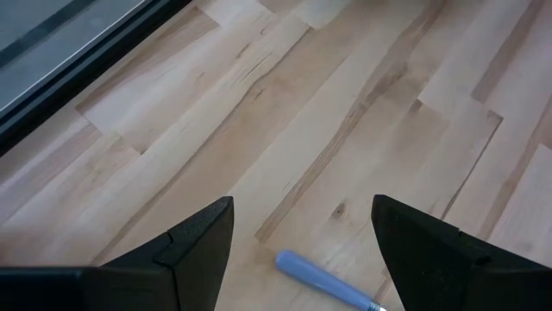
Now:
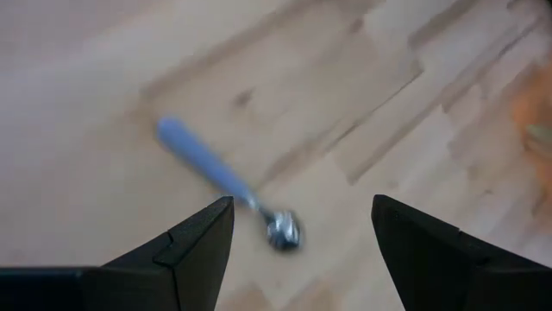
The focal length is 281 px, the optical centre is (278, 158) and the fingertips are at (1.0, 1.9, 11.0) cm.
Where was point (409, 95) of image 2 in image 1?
[497, 147]
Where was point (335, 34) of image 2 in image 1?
[400, 121]
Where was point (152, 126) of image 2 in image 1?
[271, 262]
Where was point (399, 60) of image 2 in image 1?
[472, 118]
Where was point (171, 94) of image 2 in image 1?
[279, 229]
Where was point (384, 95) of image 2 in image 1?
[470, 157]
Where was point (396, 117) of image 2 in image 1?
[493, 173]
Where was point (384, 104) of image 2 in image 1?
[474, 165]
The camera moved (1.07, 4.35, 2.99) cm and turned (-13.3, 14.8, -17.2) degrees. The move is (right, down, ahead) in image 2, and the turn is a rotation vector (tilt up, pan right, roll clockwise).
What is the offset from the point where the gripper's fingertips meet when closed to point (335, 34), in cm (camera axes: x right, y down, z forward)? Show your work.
Same point in image 1: (400, 121)
Lens distortion: small
Without the rotation = (400, 121) rotated by (13.3, -14.8, 17.2) degrees = (340, 85)
Parallax in y = 85 - 34 = 51 px
Pixels from centre = 85 - 158 = -73 px
Depth = (focal length * move down - pixels from centre * move ahead) / parallax = (281 * 4.35 - (-73) * 2.99) / 51 = (1222.35 - (-218.27)) / 51 = 1440.62 / 51 = 28.2 cm
Right of the camera = (x - centre x) * depth / focal length = (335 - 278) * 28.2 / 281 = 5.7 cm
Down from the camera = (y - centre y) * depth / focal length = (34 - 158) * 28.2 / 281 = -12.4 cm
From the fingertips = (right, down, depth) - fingertips = (5.7, -12.4, 28.2) - (1.0, 1.9, 11.0) = (4.7, -14.3, 17.2) cm
Between the fingers? no
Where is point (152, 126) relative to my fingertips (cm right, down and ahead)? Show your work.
Same point in image 1: (271, 262)
Lens distortion: small
Without the rotation = (271, 262) rotated by (13.3, -14.8, 17.2) degrees = (178, 179)
Parallax in y = 179 - 126 = 53 px
Pixels from centre = 179 - 158 = 21 px
Depth = (focal length * move down - pixels from centre * move ahead) / parallax = (281 * 4.35 - 21 * 2.99) / 53 = (1222.35 - 62.79) / 53 = 1159.56 / 53 = 21.9 cm
Right of the camera = (x - centre x) * depth / focal length = (152 - 278) * 21.9 / 281 = -9.8 cm
Down from the camera = (y - centre y) * depth / focal length = (126 - 158) * 21.9 / 281 = -2.5 cm
From the fingertips = (right, down, depth) - fingertips = (-9.8, -2.5, 21.9) - (1.0, 1.9, 11.0) = (-10.8, -4.4, 10.9) cm
Between the fingers? no
